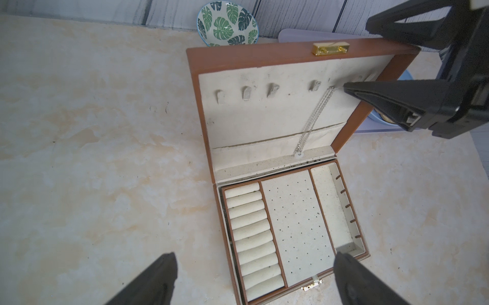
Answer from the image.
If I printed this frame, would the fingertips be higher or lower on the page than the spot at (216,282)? Higher
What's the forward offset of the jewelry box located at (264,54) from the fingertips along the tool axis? Approximately 90 millimeters
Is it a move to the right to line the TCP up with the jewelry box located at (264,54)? Yes
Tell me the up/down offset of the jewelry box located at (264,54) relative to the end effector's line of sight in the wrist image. Up by 98 millimeters
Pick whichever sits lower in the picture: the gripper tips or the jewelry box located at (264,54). The gripper tips
